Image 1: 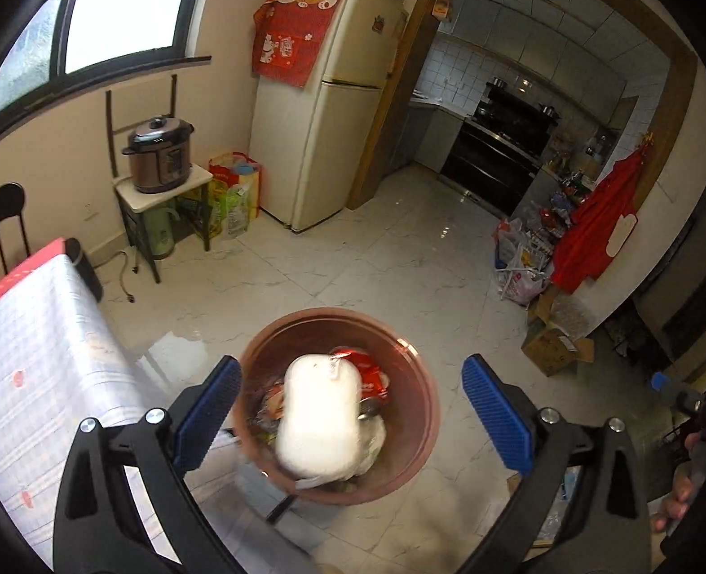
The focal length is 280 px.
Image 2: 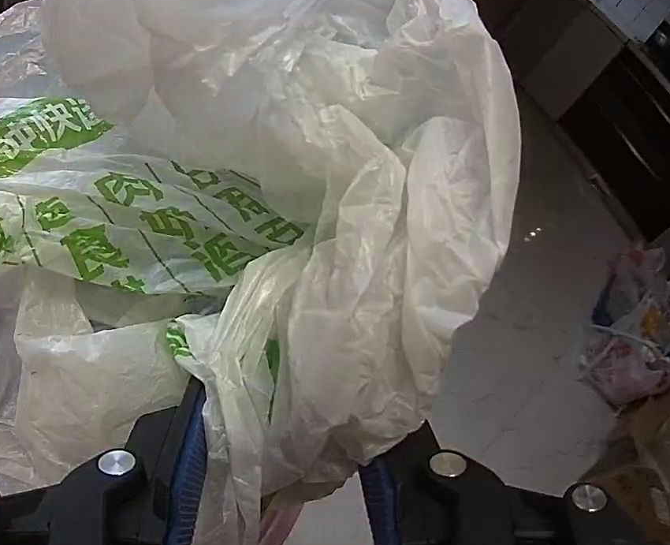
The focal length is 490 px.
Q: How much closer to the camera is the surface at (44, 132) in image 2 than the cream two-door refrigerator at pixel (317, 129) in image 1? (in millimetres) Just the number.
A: 954
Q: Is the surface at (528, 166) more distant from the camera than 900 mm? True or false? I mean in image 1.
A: true
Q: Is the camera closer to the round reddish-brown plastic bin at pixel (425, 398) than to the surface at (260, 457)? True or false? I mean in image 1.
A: false
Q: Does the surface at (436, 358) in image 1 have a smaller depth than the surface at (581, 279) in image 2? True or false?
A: true
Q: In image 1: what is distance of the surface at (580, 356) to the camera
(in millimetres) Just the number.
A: 1146
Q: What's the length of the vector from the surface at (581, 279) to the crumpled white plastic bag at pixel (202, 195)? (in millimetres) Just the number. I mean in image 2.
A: 2077
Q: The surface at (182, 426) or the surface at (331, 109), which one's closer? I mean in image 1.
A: surface at (182, 426)
